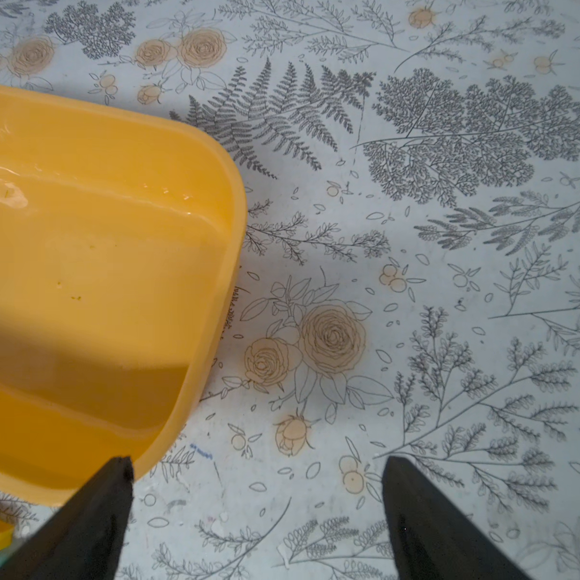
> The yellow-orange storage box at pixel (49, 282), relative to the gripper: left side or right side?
Left
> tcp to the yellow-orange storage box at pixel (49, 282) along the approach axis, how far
Approx. 13.1 centimetres
